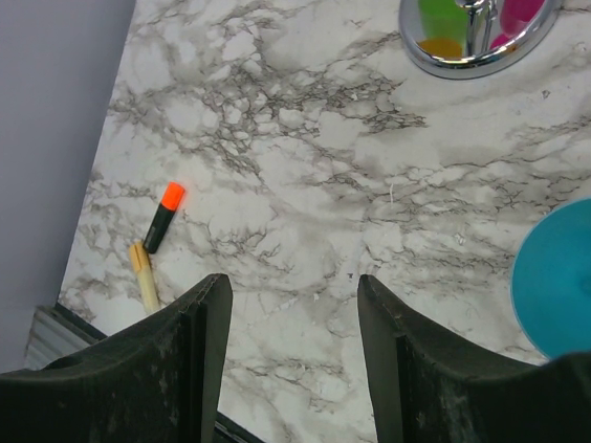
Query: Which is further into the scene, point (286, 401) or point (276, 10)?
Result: Probably point (276, 10).
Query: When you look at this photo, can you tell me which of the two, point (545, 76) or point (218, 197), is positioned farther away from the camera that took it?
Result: Point (218, 197) is the farther one.
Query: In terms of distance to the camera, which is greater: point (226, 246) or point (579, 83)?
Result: Point (226, 246) is further away.
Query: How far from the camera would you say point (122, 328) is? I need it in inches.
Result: Roughly 24.1 in from the viewpoint.
